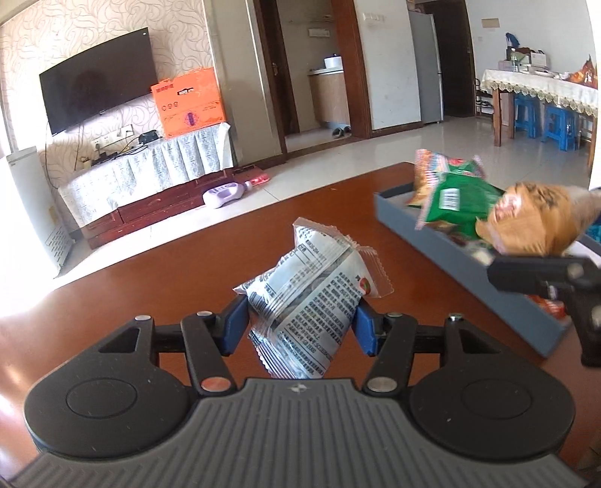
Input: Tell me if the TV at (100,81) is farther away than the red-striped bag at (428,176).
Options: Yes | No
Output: Yes
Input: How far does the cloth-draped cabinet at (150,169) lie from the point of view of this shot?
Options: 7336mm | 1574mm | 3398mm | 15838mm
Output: 1574mm
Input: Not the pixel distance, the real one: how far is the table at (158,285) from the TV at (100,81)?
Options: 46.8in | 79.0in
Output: 79.0in
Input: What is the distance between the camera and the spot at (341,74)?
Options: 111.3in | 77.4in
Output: 111.3in
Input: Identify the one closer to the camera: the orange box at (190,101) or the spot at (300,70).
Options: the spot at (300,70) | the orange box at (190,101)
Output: the orange box at (190,101)
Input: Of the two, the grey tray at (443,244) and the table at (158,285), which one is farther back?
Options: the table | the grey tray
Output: the table
